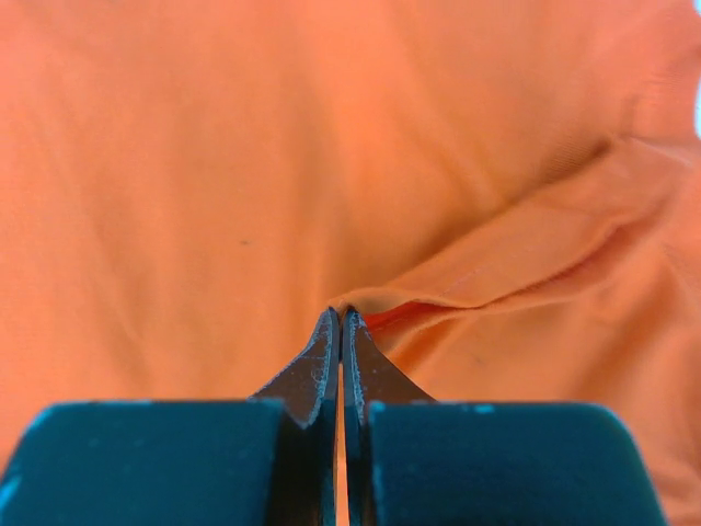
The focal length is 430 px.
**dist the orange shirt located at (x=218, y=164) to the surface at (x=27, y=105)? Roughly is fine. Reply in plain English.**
Somewhere around 92 millimetres.

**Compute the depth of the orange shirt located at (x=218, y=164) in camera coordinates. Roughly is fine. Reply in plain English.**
Maybe 191 millimetres.

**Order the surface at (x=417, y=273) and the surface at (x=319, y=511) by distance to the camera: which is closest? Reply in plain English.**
The surface at (x=319, y=511) is in front.

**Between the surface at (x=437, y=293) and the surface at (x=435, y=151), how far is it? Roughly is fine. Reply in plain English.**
About 63 millimetres.

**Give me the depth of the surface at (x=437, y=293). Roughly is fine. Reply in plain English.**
Depth: 180 millimetres.

